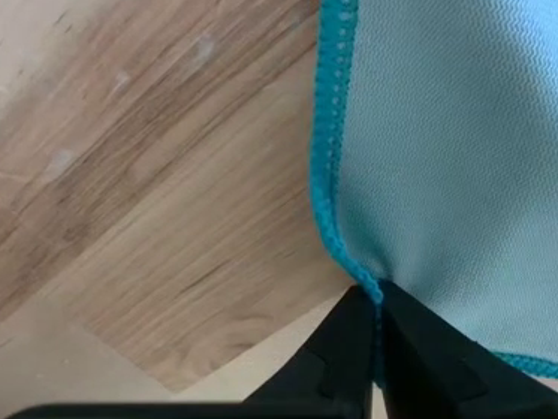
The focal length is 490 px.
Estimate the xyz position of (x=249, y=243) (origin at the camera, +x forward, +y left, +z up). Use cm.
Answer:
(10.6, 0.6, -0.7)

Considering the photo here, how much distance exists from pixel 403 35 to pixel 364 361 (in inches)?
2.19

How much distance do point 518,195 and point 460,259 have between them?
1.8 cm

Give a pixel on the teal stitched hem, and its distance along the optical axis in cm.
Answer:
[334,127], 9.2 cm

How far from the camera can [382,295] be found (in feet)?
0.314

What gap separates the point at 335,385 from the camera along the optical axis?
61mm

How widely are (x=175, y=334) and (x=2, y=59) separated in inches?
2.71

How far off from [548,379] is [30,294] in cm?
12.8

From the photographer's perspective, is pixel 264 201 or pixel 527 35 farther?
pixel 264 201

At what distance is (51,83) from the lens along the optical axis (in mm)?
94

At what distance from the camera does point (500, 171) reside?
3.61 inches

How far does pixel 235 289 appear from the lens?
0.368 feet

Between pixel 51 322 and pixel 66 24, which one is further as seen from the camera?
pixel 51 322

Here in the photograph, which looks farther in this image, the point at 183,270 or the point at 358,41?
the point at 183,270

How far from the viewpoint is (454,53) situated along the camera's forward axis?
0.275ft

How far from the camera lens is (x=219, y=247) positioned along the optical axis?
0.107 metres

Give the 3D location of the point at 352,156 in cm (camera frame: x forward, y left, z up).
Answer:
(9.5, -1.5, 1.0)

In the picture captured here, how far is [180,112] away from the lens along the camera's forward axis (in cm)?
9.4
